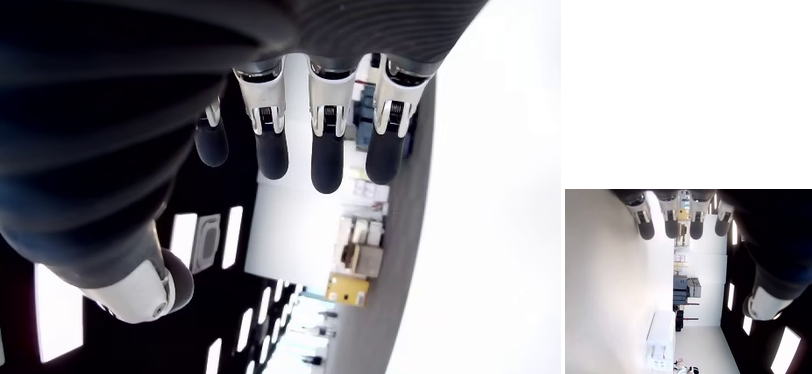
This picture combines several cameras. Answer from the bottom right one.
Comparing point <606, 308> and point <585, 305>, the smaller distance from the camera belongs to point <585, 305>.
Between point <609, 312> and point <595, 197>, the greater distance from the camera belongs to point <609, 312>.
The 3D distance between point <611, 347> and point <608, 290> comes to 3.6 centimeters.
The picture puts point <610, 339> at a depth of 8.5 centimeters.
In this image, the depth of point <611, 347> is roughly 8.6 centimeters.
